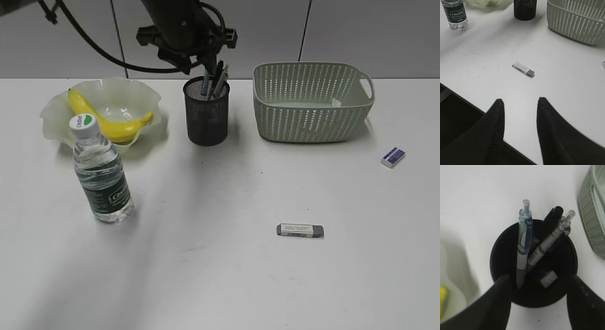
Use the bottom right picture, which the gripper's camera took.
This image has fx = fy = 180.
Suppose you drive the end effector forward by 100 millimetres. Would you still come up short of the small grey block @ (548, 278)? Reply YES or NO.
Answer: NO
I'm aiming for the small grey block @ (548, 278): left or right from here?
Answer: Right
